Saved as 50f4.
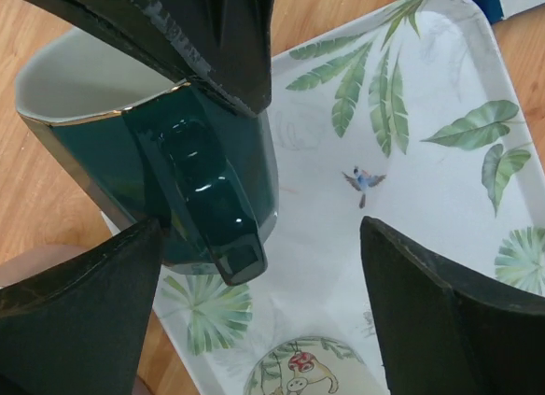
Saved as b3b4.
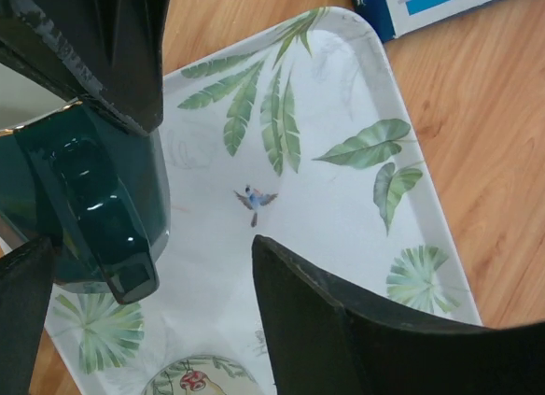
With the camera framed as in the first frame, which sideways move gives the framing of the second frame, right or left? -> right
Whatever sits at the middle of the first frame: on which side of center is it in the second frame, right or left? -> left
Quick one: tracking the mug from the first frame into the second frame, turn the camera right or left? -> left
